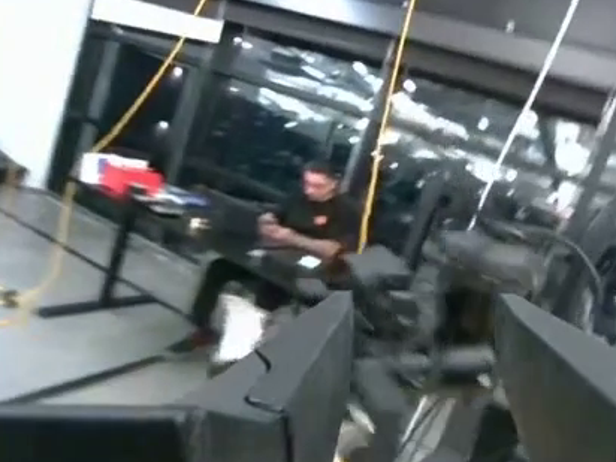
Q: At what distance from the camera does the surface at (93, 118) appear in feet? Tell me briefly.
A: Around 15.8 ft.
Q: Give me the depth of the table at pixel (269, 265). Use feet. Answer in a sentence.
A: The depth is 7.2 ft.
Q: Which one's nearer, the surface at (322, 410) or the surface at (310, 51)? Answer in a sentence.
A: The surface at (322, 410) is nearer.
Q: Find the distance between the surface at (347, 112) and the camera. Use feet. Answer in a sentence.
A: Its depth is about 12.1 ft.
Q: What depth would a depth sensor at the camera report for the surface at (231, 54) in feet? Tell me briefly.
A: Looks like 13.6 ft.
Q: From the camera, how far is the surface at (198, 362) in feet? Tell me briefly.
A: 9.0 ft.
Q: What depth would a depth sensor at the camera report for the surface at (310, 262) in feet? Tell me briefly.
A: About 7.8 ft.
